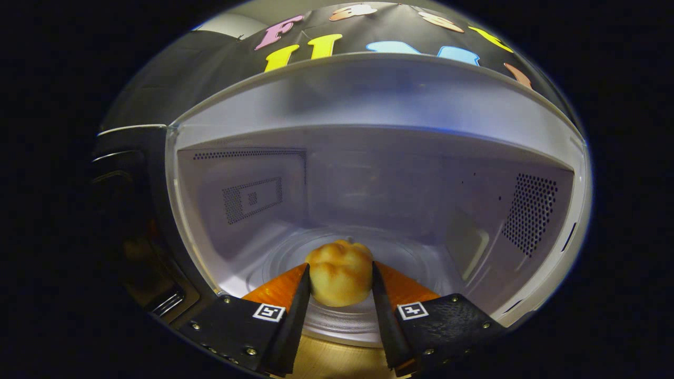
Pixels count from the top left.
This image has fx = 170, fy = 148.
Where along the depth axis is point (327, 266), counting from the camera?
12 cm.

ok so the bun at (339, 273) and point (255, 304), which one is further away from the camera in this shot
The bun at (339, 273).

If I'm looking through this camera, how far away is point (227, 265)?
17 cm.

